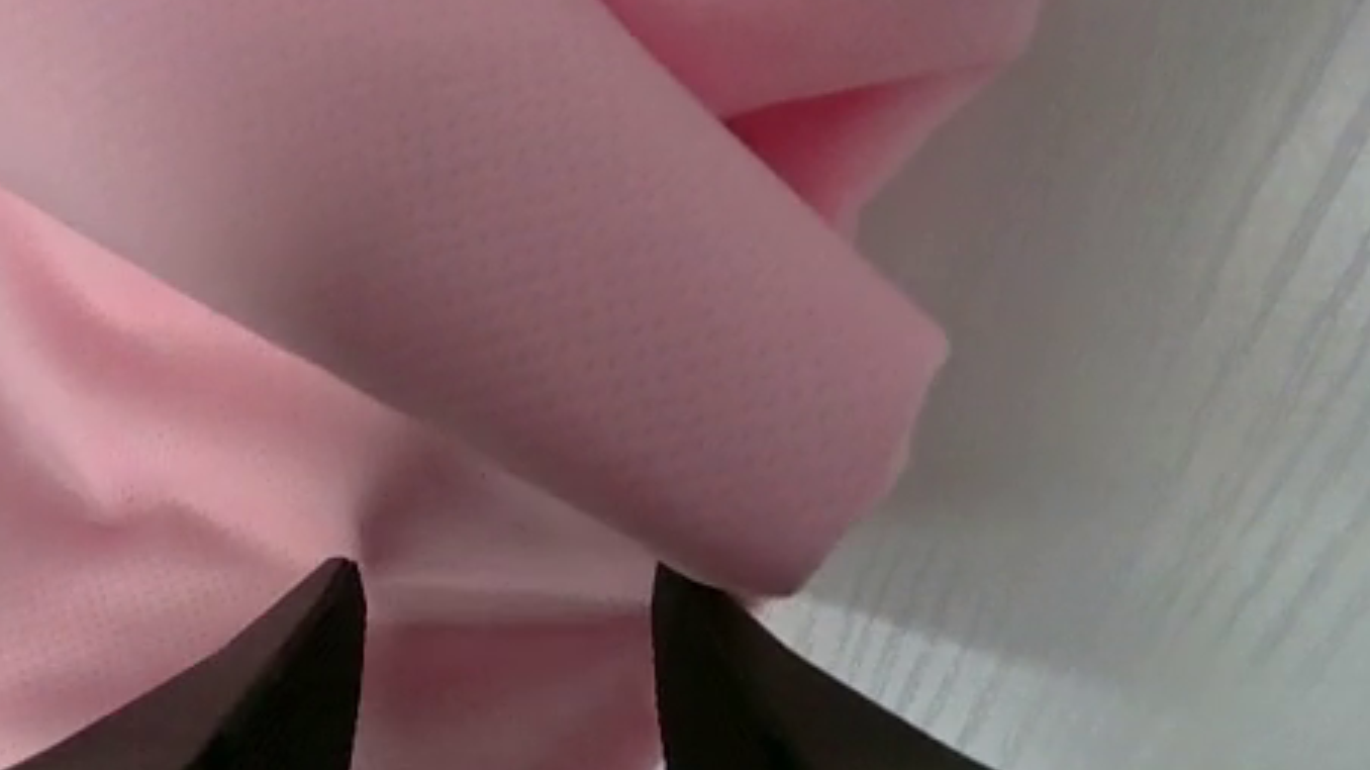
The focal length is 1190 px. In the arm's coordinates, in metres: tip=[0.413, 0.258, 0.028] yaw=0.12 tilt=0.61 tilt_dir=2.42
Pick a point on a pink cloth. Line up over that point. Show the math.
Pink cloth: pixel (371, 104)
Going straight down, the gripper lands at: (501, 580)
Offset right in the picture ≈ 0.000 m
Offset up in the picture ≈ 0.062 m
Picture right, in the arm's axes = (cos(yaw), sin(yaw)) = (cos(0.12), sin(0.12)) = (0.993, 0.120)
Picture up, in the arm's axes = (-sin(yaw), cos(yaw)) = (-0.120, 0.993)
Move = offset right × picture right + offset up × picture up = 0.000 × (0.993, 0.120) + 0.062 × (-0.120, 0.993) = (-0.007, 0.062) m
Target = tip + move = (0.413, 0.258) + (-0.007, 0.062) = (0.406, 0.320) m
Length of the move = √((-0.007)² + 0.062²) = 0.062 m
Lined up before moving (within 0.02 m)? 0.062 ≥ 0.02, so no
